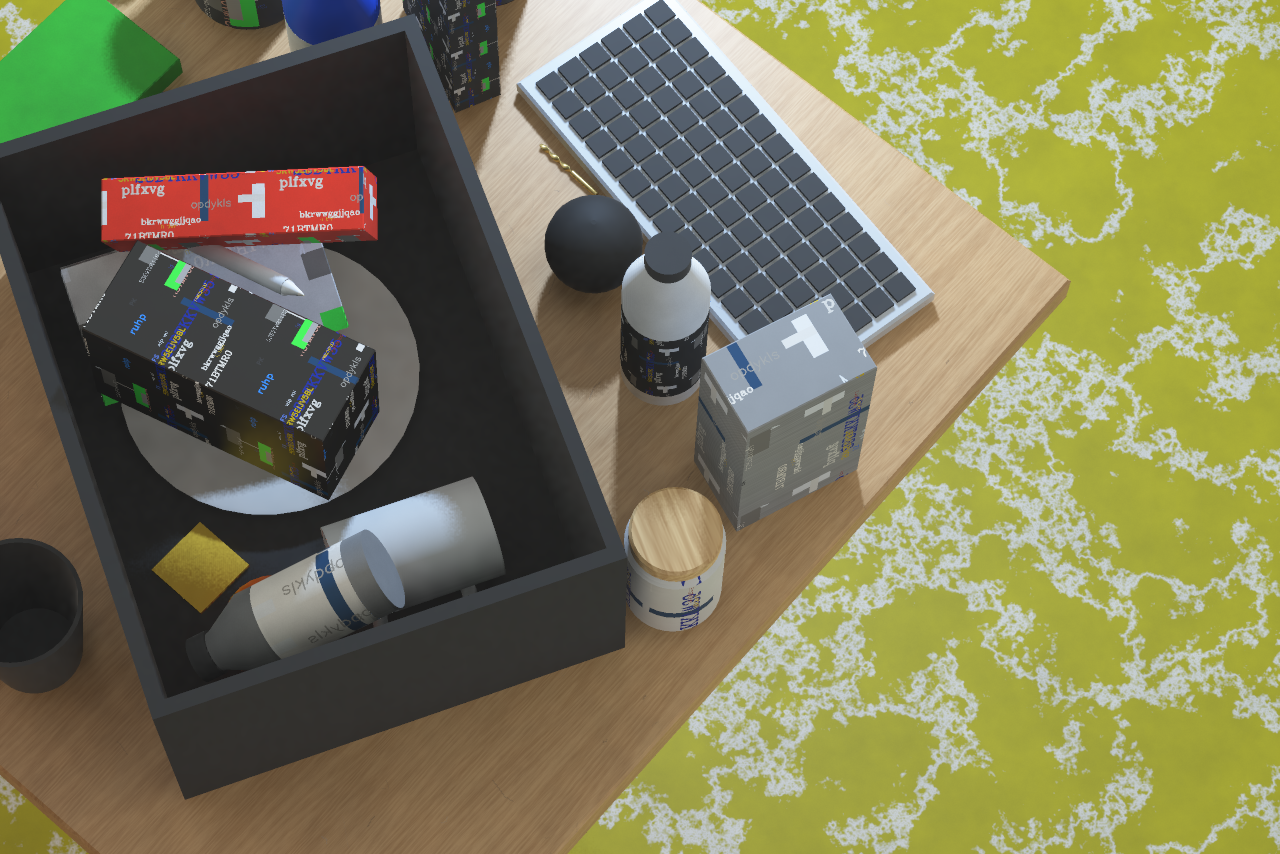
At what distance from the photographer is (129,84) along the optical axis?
230.3cm

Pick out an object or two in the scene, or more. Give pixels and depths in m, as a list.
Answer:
- bottle [301,608]: 2.038 m
- jar [674,559]: 2.082 m

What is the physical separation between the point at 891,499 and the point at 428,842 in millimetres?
1038

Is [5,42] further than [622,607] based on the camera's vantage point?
Yes

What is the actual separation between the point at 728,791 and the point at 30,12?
103.7 centimetres

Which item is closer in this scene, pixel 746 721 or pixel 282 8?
pixel 282 8

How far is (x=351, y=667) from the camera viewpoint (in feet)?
6.61

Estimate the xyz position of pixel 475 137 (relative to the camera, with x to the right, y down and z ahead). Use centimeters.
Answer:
(-11.4, -20.1, 231.4)

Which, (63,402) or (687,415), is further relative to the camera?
(687,415)

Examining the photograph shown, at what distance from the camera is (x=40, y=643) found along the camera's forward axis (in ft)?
7.10

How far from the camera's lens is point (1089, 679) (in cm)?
300.6

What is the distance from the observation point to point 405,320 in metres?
2.24

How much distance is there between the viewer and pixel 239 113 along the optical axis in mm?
2172

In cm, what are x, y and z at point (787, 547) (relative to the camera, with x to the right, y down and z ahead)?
(9.8, 8.0, 220.0)

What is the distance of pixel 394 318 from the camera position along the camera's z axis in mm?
2242

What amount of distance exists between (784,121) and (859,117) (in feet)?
2.99

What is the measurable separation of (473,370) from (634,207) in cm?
16.0

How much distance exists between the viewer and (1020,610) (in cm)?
303.0
